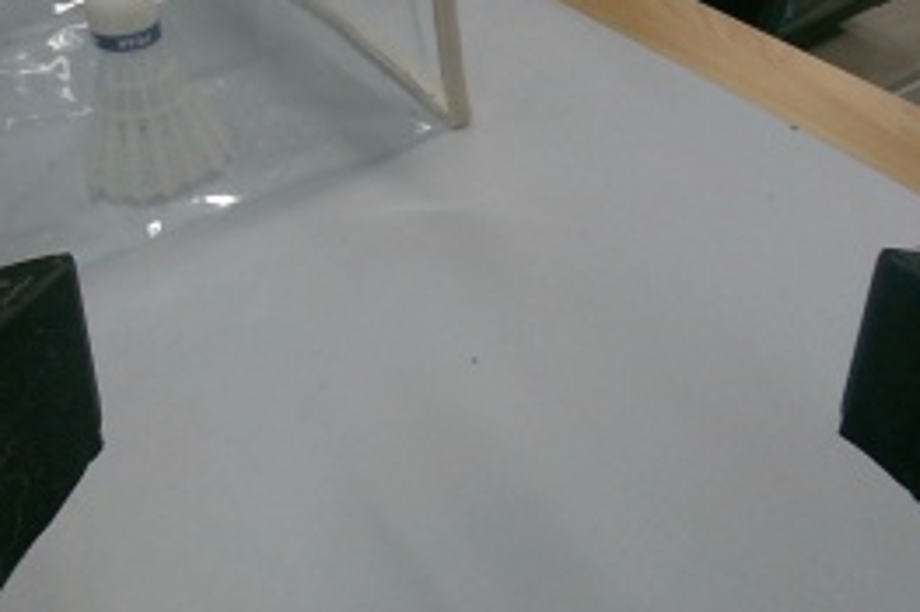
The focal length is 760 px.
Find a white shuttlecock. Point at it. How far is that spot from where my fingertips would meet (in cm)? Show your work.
Where the fingertips would meet: pixel (475, 337), depth: about 11.2 cm
White shuttlecock: pixel (162, 152), depth: about 31.7 cm
Forward = object depth - fingertip depth = 31.7 - 11.2 = 20.5 cm
Right of the fingertips: about -11.4 cm
Down from the fingertips: about -6.5 cm
Straight-line distance = sqrt(forward^2 + right^2 + down^2) = sqrt(20.5^2 + (-11.4)^2 + (-6.5)^2) = 24.3 cm
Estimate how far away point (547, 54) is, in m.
0.390
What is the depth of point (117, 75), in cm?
29.4
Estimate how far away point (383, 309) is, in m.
0.271
